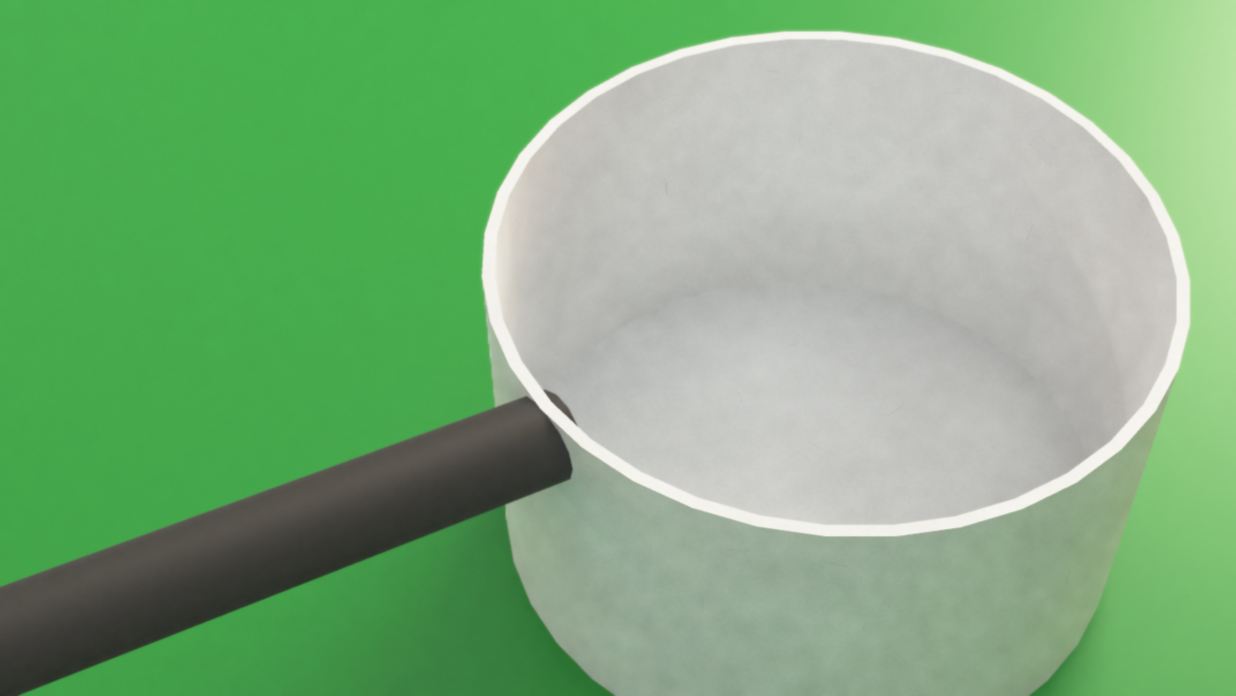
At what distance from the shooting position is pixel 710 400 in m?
0.608

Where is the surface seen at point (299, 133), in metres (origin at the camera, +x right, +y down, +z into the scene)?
(-0.102, -0.069, 0.689)

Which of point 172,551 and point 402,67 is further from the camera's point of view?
point 402,67

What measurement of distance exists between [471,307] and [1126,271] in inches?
7.65

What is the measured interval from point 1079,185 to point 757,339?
0.109 metres

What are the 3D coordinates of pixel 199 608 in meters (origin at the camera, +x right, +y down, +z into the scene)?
(-0.086, 0.053, 0.439)

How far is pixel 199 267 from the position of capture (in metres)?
0.648

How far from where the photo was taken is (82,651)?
0.426 metres

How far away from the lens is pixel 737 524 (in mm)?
465

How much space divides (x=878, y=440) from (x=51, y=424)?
23.3 cm

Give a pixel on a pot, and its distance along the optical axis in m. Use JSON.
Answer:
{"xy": [761, 367], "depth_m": 0.616}

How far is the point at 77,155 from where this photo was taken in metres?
0.681

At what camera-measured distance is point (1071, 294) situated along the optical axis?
582mm

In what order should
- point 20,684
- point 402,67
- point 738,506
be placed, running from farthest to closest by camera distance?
point 402,67 → point 738,506 → point 20,684

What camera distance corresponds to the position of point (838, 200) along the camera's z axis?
61.4cm

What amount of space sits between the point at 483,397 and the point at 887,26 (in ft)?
0.692

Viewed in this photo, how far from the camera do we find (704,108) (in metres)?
0.584

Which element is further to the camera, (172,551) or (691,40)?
(691,40)
